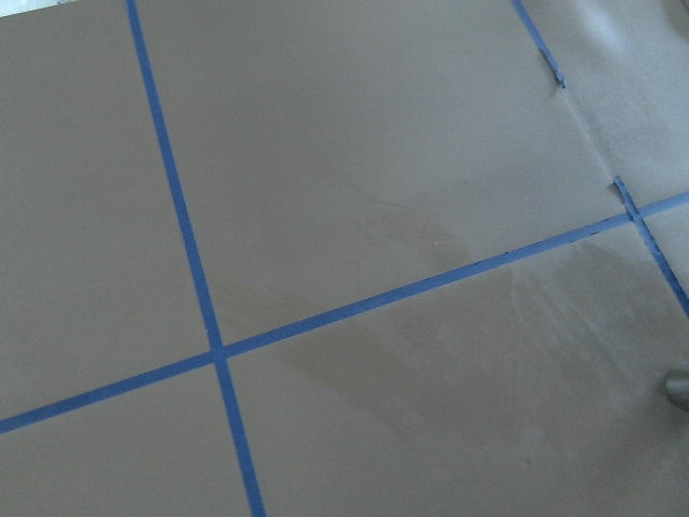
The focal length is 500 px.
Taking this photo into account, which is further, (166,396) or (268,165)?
(268,165)

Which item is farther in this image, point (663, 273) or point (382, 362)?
point (663, 273)

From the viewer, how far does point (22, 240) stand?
376 mm

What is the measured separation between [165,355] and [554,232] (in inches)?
13.02

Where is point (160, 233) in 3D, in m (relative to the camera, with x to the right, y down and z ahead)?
(-0.144, -0.022, 0.391)

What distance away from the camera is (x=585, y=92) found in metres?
0.50

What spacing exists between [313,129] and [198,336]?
8.10 inches

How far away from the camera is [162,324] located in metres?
0.36

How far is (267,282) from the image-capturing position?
15.17 inches

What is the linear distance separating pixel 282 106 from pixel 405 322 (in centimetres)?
22.3

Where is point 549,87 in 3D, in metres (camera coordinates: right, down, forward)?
(0.203, -0.172, 0.496)

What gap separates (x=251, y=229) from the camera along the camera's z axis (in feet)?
1.32

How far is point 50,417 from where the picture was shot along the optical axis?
332 mm

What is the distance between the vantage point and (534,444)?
1.181ft

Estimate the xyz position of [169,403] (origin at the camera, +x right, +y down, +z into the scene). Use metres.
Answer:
(-0.120, 0.097, 0.344)

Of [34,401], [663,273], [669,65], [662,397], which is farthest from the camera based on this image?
[669,65]

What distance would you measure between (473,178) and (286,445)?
0.27m

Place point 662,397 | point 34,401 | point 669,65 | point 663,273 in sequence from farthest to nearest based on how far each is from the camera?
point 669,65 → point 663,273 → point 662,397 → point 34,401

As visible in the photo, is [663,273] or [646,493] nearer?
[646,493]

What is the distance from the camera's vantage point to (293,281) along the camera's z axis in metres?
0.39

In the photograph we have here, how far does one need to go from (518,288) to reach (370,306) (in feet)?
0.40

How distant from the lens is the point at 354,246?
0.41 meters

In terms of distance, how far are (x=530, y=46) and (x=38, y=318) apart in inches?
20.12
